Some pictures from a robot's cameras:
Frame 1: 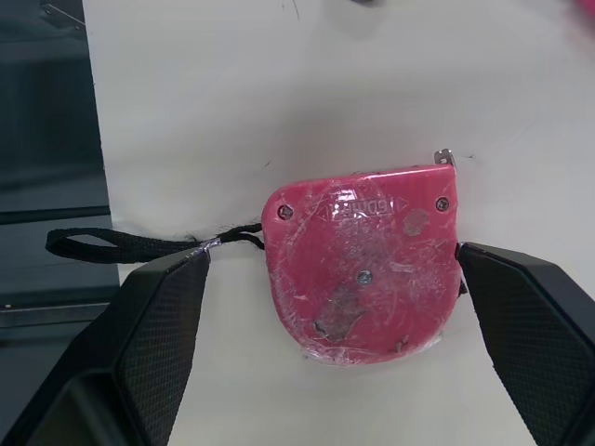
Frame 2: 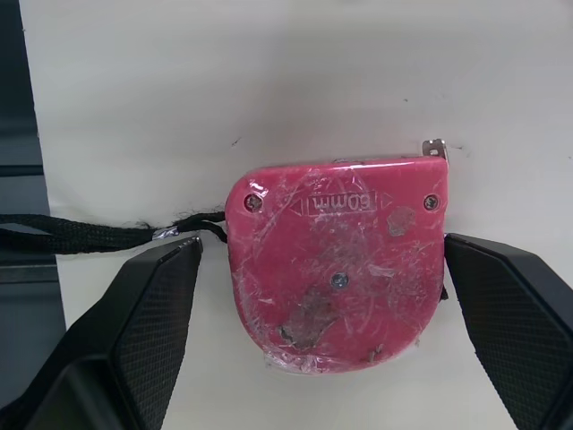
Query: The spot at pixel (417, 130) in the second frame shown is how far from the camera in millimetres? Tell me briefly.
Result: Approximately 106 millimetres.
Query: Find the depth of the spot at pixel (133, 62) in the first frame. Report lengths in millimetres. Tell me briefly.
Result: I'd estimate 116 millimetres.
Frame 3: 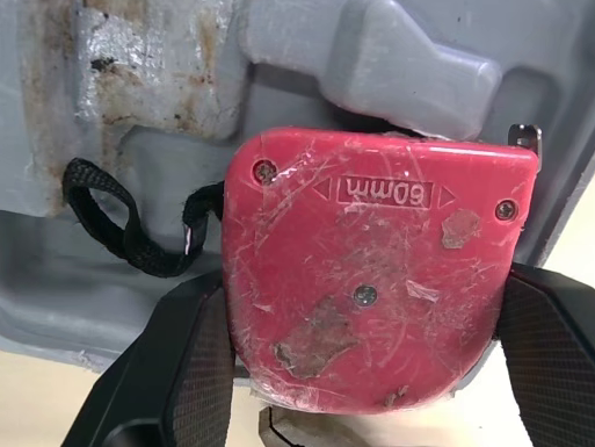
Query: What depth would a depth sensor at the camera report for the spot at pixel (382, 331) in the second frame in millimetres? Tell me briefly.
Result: Roughly 95 millimetres.
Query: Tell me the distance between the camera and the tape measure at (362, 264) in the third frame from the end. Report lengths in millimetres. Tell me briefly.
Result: Roughly 97 millimetres from the viewpoint.
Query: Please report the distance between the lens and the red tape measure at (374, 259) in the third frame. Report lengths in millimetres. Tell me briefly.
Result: 88 millimetres, roughly.
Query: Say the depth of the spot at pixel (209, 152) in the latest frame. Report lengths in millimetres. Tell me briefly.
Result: Around 101 millimetres.
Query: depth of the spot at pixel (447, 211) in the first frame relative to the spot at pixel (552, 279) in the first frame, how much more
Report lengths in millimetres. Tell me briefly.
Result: I'd say 31 millimetres.
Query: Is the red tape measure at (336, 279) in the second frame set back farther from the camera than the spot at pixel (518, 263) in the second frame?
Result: Yes.
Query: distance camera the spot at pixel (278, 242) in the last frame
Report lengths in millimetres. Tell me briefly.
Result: About 87 millimetres.
